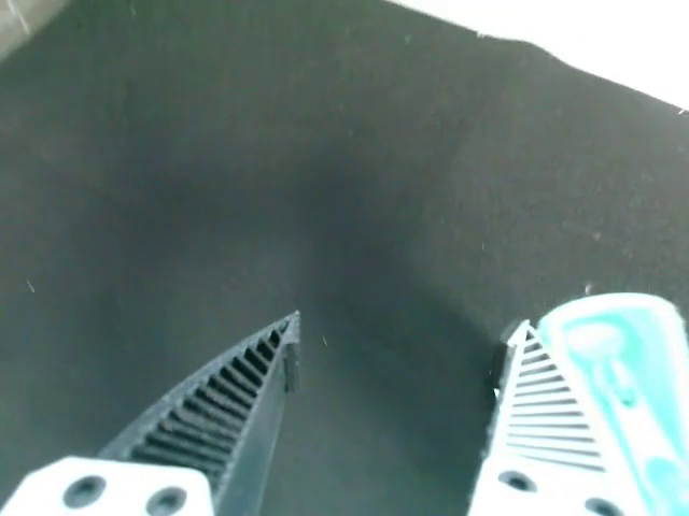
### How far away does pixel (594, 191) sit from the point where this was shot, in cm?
34.0 cm or so.

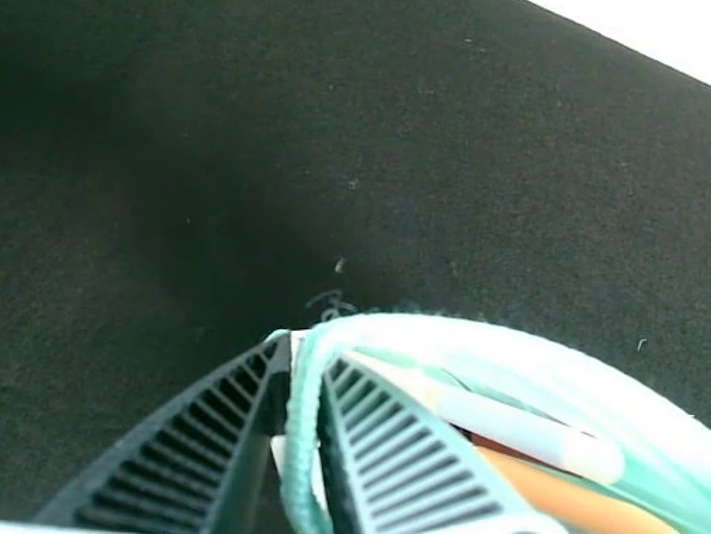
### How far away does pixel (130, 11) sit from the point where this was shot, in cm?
22.4 cm or so.

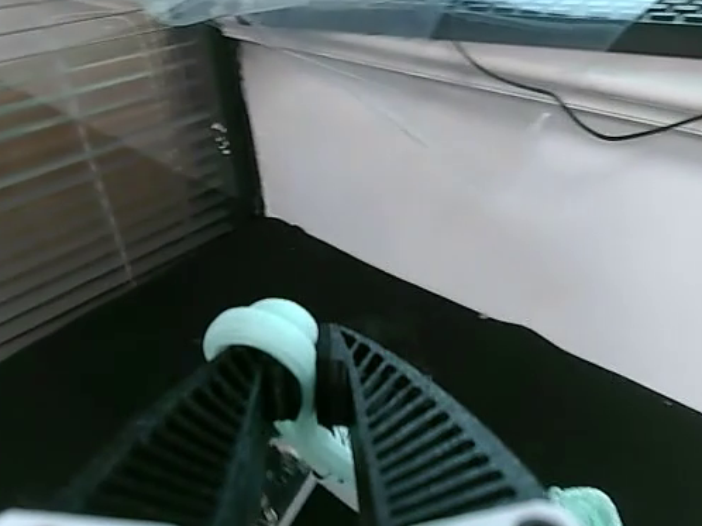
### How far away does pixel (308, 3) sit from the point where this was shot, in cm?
53.3 cm or so.

